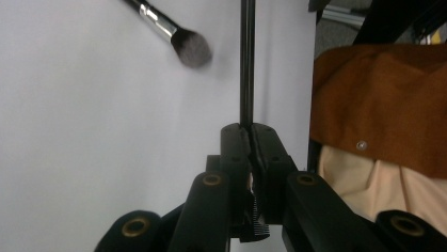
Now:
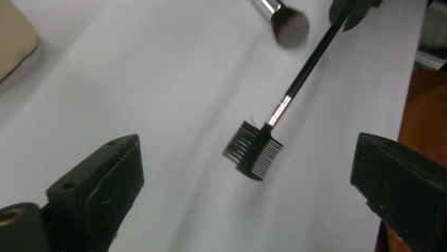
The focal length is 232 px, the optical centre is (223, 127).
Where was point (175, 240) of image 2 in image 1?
out of view
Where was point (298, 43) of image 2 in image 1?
[201, 62]
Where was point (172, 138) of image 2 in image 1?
[94, 189]
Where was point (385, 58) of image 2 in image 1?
[288, 54]
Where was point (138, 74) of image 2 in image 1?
[46, 132]
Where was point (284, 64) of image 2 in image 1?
[193, 84]
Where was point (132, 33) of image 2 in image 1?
[31, 90]
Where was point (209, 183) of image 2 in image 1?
hidden
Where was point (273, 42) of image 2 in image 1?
[179, 64]
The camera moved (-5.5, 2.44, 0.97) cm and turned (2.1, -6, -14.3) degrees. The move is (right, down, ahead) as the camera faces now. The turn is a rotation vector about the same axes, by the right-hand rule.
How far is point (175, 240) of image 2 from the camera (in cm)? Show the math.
Match in image 1: out of view, so can't triangulate
Depth ~ 16.4 cm
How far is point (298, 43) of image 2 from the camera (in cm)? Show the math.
Match in image 1: (201, 62)
Lens distortion: small
With the camera's turn undone = (201, 62) rotated by (-2.1, 6, 14.3) degrees = (241, 71)
Shift in x = 241 - 298 = -57 px
Pixels from centre = 241 - 223 = 18 px
Depth = (focal length * move right - pixels from centre * move ahead) / shift = (232 * (-5.5) - 18 * 0.97) / (-57) = (-1276 - 17.46) / (-57) = -1293.46 / (-57) = 22.7 cm
